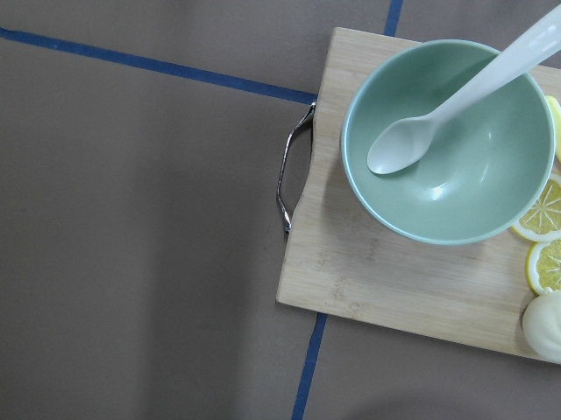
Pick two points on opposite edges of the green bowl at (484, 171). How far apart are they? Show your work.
True size ≈ 13.7 cm
Edges: (365, 81), (530, 206)
Apparent size = √((530 − 365)² + (206 − 81)²) = 207 px
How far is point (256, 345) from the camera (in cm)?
36.1
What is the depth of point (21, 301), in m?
0.371
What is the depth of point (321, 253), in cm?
34.7
